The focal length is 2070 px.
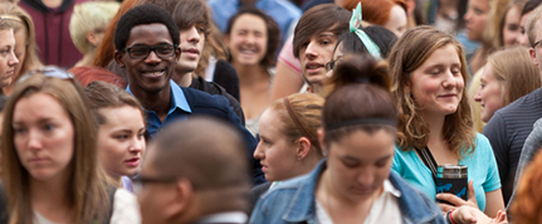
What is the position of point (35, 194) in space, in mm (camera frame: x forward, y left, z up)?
(6833, 778, -273)

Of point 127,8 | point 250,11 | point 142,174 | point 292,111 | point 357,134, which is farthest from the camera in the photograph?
point 250,11

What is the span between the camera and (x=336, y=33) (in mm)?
11749

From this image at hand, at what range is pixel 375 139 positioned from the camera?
21.8ft

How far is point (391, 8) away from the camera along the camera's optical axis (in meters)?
13.1

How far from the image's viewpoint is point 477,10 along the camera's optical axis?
15.6 m

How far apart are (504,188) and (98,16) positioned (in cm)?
453

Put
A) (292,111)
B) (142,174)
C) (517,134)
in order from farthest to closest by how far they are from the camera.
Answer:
(517,134)
(292,111)
(142,174)

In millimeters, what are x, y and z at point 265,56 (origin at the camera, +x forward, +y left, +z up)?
(15521, 38, 419)

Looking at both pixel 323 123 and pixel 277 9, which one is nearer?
pixel 323 123

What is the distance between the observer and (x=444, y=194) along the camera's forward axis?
27.8ft

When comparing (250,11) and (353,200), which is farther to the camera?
(250,11)

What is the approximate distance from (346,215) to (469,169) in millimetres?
1977

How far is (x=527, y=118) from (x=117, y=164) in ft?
8.25

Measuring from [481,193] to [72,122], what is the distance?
2.46 meters

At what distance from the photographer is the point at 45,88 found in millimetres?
6909

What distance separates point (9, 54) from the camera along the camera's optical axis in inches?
444

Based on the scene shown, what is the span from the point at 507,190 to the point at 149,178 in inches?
195

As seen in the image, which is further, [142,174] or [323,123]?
[323,123]

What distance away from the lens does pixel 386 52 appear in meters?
10.8

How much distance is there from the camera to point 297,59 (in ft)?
43.0

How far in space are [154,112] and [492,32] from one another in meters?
4.50

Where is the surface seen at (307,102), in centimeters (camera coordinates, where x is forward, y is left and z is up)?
(869, -15, 4)
